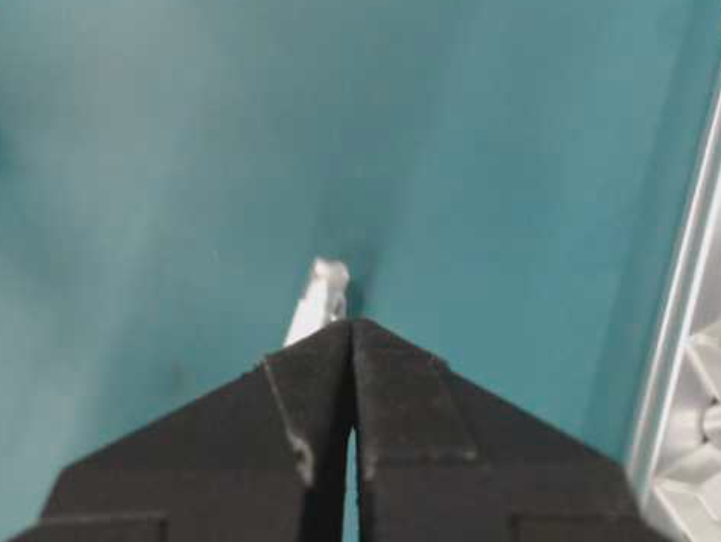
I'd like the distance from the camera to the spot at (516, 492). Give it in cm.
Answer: 8.2 cm.
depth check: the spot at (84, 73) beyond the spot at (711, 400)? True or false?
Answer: True.
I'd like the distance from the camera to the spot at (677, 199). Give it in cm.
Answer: 27.2 cm.
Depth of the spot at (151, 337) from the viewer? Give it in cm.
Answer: 26.7 cm.
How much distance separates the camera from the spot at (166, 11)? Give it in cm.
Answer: 29.1 cm.
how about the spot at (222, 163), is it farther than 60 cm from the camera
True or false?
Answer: False.
